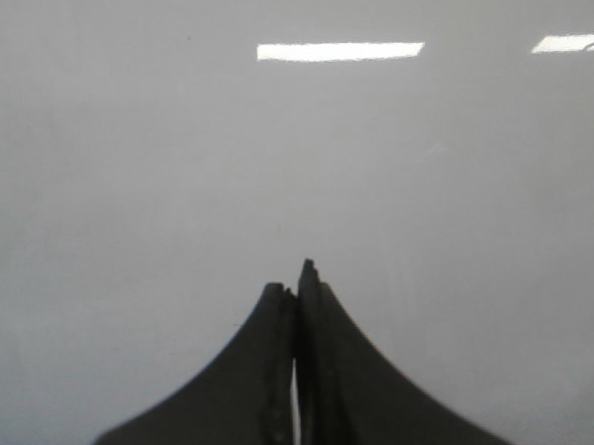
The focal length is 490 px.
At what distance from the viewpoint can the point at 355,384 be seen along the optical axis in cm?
7.5

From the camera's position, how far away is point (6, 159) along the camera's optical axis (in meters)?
0.275

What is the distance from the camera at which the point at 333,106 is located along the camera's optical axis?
296 millimetres

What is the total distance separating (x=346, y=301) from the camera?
0.332 metres

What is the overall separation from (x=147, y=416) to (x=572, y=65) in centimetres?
34.1

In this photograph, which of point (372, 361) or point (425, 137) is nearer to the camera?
point (372, 361)

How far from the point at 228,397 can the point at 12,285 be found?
0.908 feet

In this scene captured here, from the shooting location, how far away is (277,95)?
11.34 inches

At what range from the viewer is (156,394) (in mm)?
330

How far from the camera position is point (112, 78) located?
10.67 inches

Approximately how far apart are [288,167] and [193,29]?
9.5 cm

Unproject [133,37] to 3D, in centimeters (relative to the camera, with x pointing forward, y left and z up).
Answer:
(26.7, 8.9, 10.1)

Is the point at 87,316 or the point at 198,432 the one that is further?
the point at 87,316

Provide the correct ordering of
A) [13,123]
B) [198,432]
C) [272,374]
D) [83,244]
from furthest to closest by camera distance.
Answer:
[83,244], [13,123], [272,374], [198,432]

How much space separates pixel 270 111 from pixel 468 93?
12.6 cm

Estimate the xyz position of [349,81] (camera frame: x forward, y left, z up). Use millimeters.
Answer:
(293, -32, 85)

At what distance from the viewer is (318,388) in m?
0.082

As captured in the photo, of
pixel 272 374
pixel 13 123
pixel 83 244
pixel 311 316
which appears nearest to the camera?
pixel 272 374

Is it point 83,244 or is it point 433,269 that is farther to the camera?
point 433,269

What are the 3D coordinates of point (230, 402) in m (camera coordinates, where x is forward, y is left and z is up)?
(0.068, 0.009, -0.025)

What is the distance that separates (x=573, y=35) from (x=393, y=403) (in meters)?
0.322

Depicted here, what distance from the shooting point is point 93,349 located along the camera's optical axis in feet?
1.034

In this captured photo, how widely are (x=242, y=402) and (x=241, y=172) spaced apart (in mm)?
237
